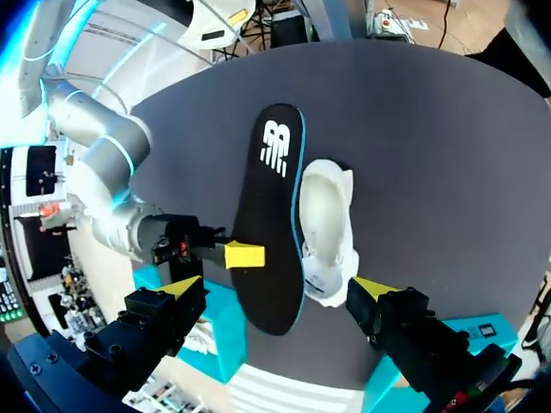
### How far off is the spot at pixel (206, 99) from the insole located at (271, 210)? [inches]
18.3 in.

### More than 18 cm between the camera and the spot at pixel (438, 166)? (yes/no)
Yes.

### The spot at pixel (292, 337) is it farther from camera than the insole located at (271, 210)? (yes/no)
Yes.

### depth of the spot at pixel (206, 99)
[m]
0.489 m.

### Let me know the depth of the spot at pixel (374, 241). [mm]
364 mm.

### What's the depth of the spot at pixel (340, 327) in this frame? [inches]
16.0 in.

